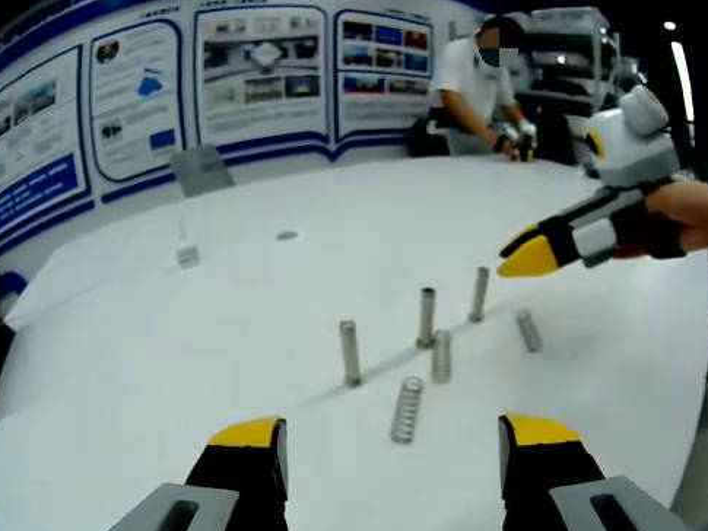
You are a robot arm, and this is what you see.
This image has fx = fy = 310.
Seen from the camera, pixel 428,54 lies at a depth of 2.26 meters.
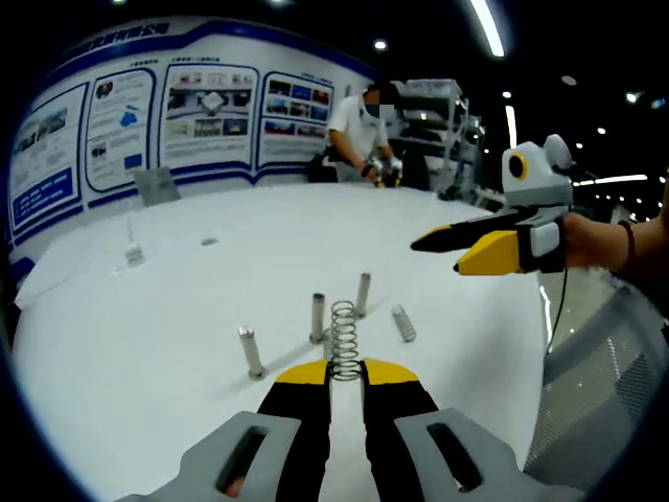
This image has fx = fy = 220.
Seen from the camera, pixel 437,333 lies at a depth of 0.25 meters.
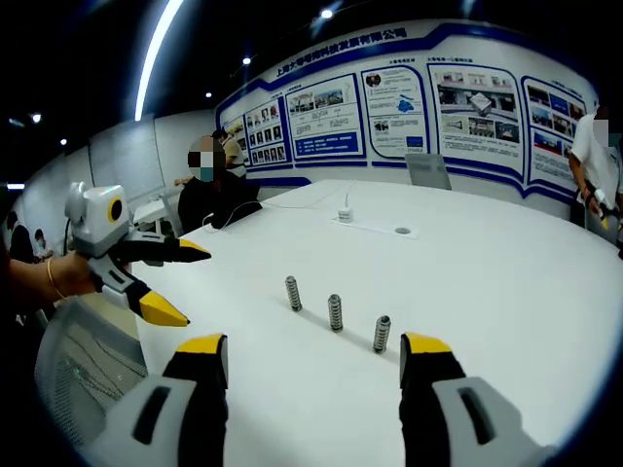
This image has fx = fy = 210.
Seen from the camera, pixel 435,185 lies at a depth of 1.26 meters.
